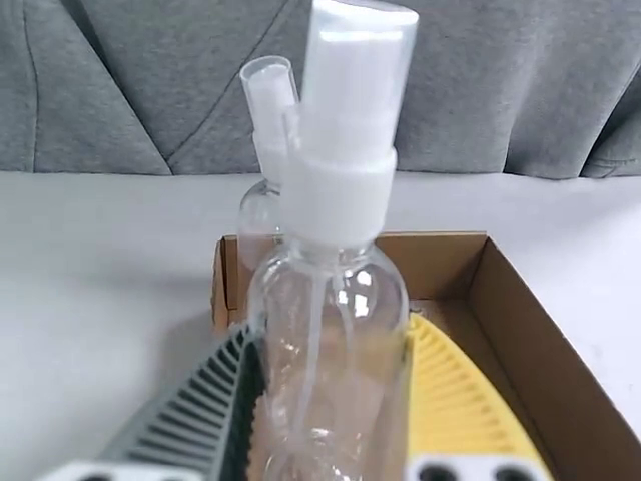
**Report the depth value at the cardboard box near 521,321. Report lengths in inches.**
9.0

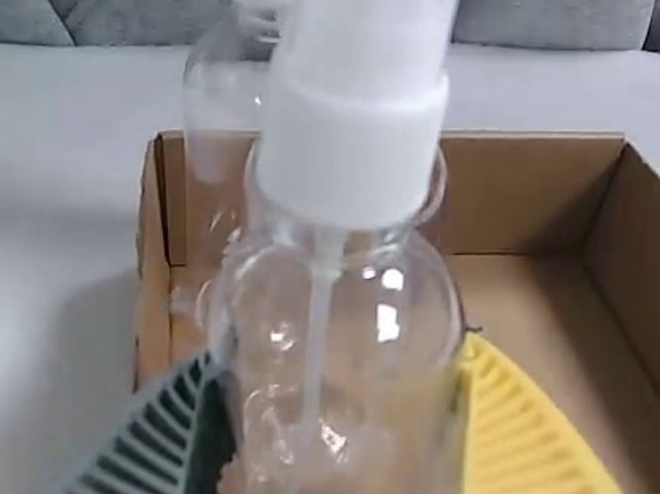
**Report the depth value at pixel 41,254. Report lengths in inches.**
11.3

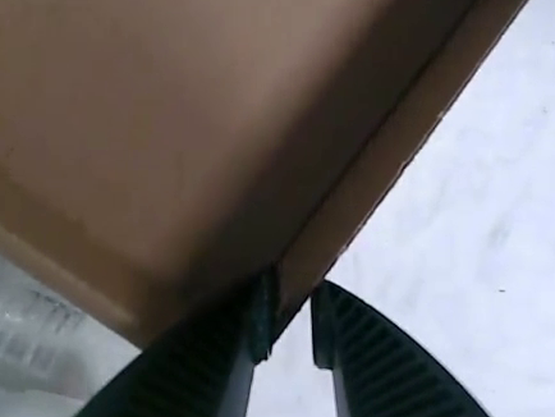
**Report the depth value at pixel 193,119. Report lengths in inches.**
6.3

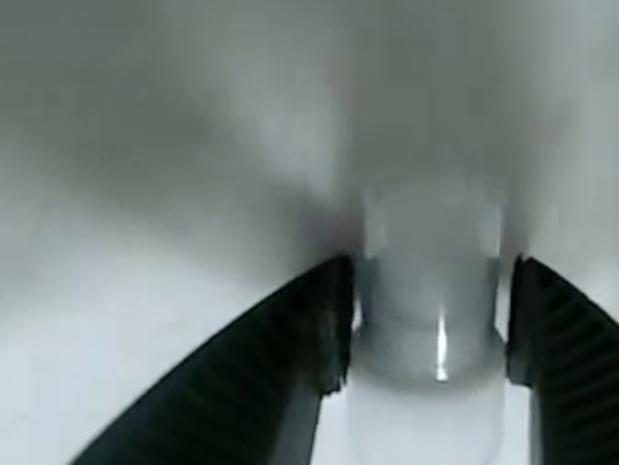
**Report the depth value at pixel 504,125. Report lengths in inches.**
5.2

